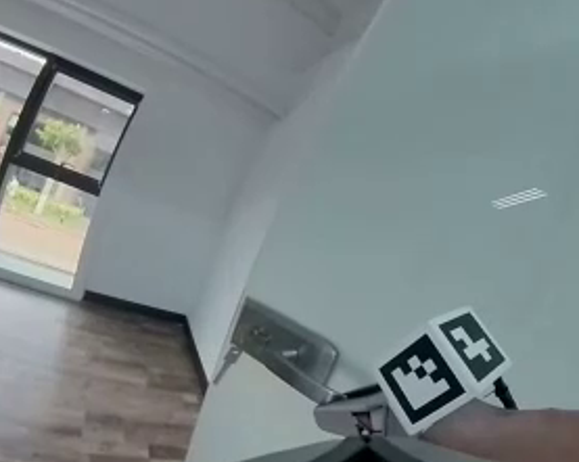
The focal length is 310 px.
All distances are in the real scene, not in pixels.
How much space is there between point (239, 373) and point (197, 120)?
2589 millimetres

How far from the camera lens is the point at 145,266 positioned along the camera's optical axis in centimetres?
265.1

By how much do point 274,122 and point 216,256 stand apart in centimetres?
126.5

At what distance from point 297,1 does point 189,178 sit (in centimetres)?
186.4

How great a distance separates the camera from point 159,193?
103.78 inches

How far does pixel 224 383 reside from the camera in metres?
0.468

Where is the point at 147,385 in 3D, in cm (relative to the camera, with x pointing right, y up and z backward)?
(-89.5, -89.2, -175.0)

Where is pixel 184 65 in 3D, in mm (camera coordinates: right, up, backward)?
(-853, 1304, -2450)

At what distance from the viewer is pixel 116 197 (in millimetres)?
2544

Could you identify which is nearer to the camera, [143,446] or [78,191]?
[143,446]

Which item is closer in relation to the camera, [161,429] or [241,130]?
[161,429]

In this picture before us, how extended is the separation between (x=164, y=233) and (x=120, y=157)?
0.702m

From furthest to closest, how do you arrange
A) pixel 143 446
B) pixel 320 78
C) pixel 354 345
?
pixel 320 78
pixel 143 446
pixel 354 345

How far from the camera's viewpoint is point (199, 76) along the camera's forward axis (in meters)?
2.575

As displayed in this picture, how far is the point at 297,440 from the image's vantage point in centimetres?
36.5

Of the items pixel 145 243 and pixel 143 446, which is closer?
pixel 143 446

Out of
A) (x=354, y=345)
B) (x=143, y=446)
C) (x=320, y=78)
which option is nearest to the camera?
(x=354, y=345)

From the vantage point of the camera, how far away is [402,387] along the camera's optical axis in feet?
0.660

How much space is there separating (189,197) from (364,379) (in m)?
2.578

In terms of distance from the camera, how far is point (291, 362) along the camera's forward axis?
1.299ft

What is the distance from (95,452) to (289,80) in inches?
113.09

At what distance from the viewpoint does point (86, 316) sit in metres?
2.282

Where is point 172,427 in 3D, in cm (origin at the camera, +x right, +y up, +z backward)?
(-65.9, -99.0, -146.0)
